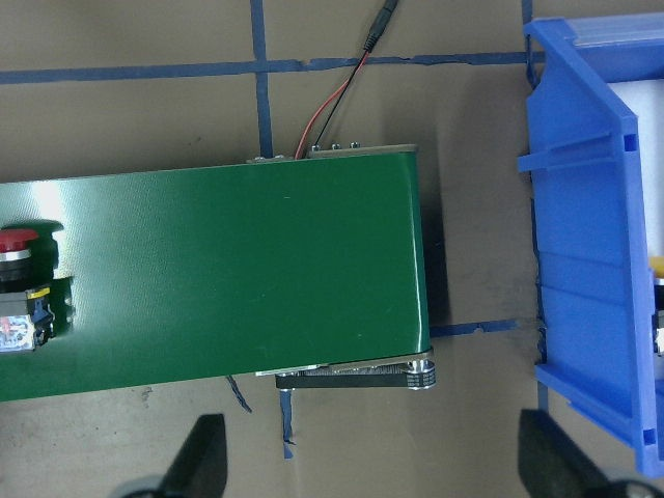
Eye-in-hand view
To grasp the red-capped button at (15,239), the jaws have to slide left.
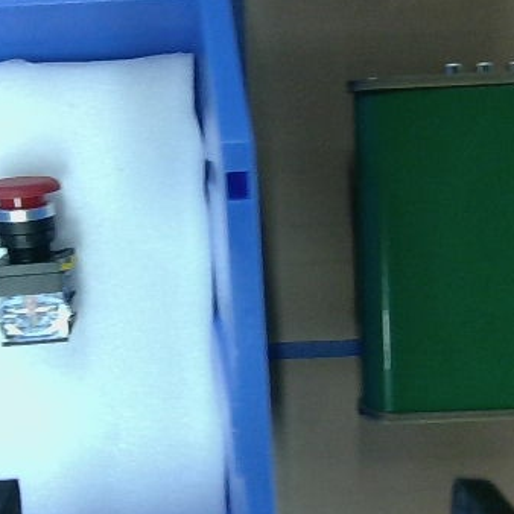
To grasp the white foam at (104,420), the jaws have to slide left.
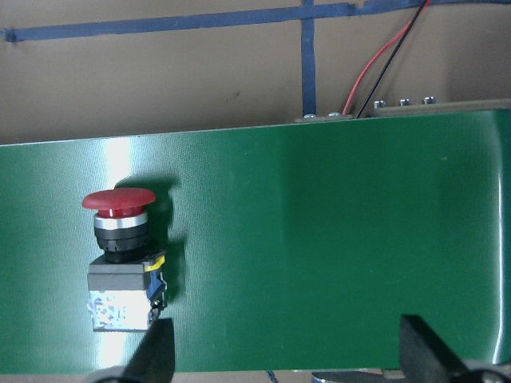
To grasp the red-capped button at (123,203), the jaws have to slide left.
